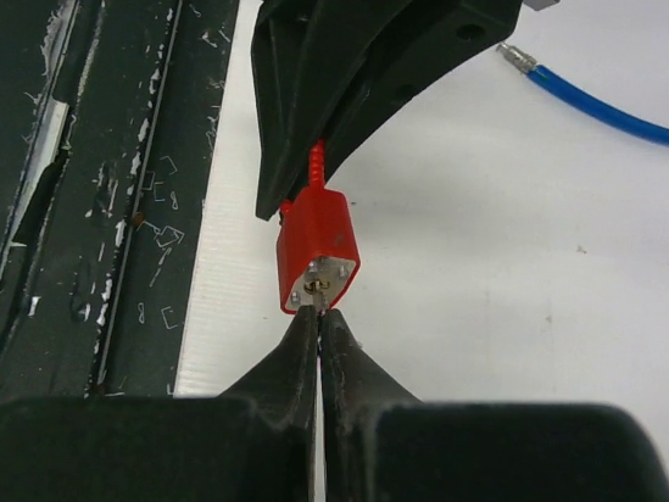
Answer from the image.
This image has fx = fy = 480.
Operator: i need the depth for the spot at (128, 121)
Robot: 30.2 cm
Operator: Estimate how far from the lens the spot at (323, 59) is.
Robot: 14.9 cm
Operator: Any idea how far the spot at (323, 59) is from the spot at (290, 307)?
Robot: 7.9 cm
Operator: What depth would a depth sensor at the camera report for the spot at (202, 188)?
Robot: 31.7 cm
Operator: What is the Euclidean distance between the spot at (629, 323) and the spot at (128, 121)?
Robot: 36.7 cm
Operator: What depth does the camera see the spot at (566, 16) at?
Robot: 41.2 cm
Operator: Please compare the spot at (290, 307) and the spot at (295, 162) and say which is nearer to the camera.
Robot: The spot at (290, 307)
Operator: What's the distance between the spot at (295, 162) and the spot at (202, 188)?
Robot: 15.5 cm
